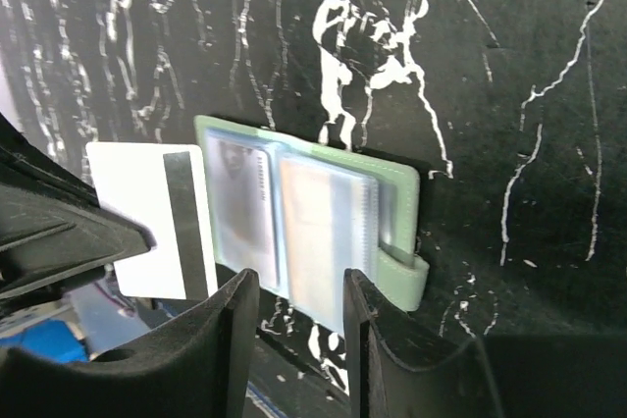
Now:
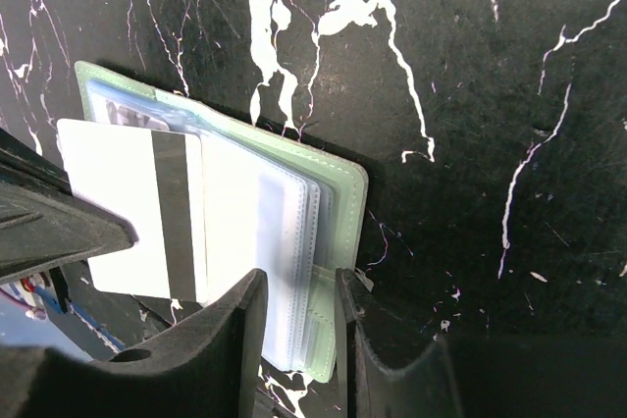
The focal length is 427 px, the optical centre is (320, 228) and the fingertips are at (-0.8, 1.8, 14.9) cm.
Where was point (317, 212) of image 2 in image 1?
[378, 204]
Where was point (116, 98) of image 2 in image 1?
[226, 138]
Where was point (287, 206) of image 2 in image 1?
[355, 199]
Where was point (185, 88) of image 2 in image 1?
[272, 124]
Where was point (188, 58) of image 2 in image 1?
[276, 103]
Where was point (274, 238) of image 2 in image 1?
[344, 226]
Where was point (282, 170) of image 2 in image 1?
[350, 173]
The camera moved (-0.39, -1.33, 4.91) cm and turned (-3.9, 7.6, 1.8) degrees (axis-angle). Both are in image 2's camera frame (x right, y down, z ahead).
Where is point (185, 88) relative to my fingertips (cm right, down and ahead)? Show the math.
Match in image 1: (272, 124)
Lens distortion: small
With the camera's turn undone = (272, 124) rotated by (3.9, -7.6, -1.8) degrees = (208, 92)
Shift in x = 208 − 185 = 23 px
Pixels from centre = 208 − 320 = -112 px
Depth = (focal length × move right − pixels from centre × move ahead) ÷ shift = (427 × (-0.39) − (-112) × 4.91) ÷ 23 = (-166.53 − (-549.92)) ÷ 23 = 383.39 ÷ 23 = 16.7 cm
Right of the camera = (x − centre x) × depth ÷ focal length = (185 − 320) × 16.7 ÷ 427 = -5.3 cm
Down from the camera = (y − centre y) × depth ÷ focal length = (88 − 228) × 16.7 ÷ 427 = -5.5 cm
From the fingertips = (right, down, depth) − fingertips = (-5.3, -5.5, 16.7) − (-0.8, 1.8, 14.9) = (-4.5, -7.3, 1.8) cm
Between the fingers? no
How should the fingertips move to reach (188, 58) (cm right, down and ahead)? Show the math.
Match in image 1: (276, 103)
Lens distortion: small
With the camera's turn undone = (276, 103) rotated by (3.9, -7.6, -1.8) degrees = (211, 70)
Shift in x = 211 − 188 = 23 px
Pixels from centre = 211 − 320 = -109 px
Depth = (focal length × move right − pixels from centre × move ahead) ÷ shift = (427 × (-0.39) − (-109) × 4.91) ÷ 23 = (-166.53 − (-535.19)) ÷ 23 = 368.66 ÷ 23 = 16.0 cm
Right of the camera = (x − centre x) × depth ÷ focal length = (188 − 320) × 16.0 ÷ 427 = -4.9 cm
Down from the camera = (y − centre y) × depth ÷ focal length = (58 − 228) × 16.0 ÷ 427 = -6.4 cm
From the fingertips = (right, down, depth) − fingertips = (-4.9, -6.4, 16.0) − (-0.8, 1.8, 14.9) = (-4.1, -8.2, 1.1) cm
Between the fingers? no
